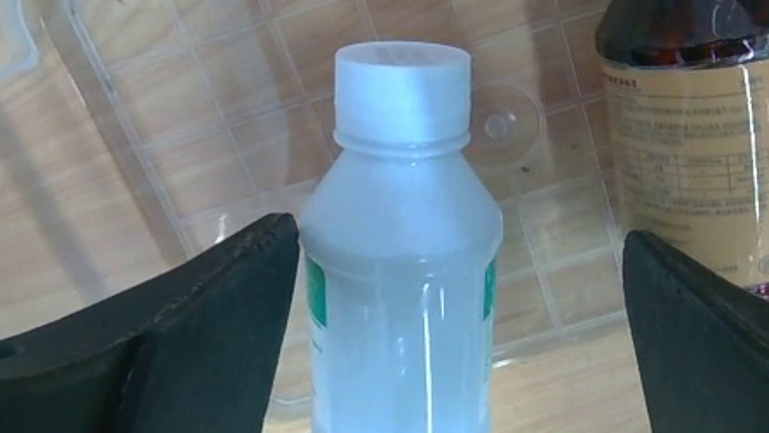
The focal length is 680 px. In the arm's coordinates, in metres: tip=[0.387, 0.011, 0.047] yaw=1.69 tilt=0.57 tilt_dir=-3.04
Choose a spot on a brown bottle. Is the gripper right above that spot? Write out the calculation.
Brown bottle: pixel (707, 32)
Spot straight below the gripper: (457, 236)
Offset right in the picture ≈ 0.044 m
Offset up in the picture ≈ 0.047 m
Picture right, in the arm's axes = (cos(yaw), sin(yaw)) = (cos(1.69), sin(1.69)) = (-0.119, 0.993)
Picture up, in the arm's axes = (-sin(yaw), cos(yaw)) = (-0.993, -0.119)
Move = offset right * picture right + offset up * picture up = 0.044 * (-0.119, 0.993) + 0.047 * (-0.993, -0.119) = (-0.052, 0.038) m
New position = tip + move = (0.387, 0.011) + (-0.052, 0.038) = (0.335, 0.049) m
Distance to move = sqrt((-0.052)^2 + 0.038^2) = 0.064 m
Lined up (within 0.02 m)? 0.064 >= 0.02, so no
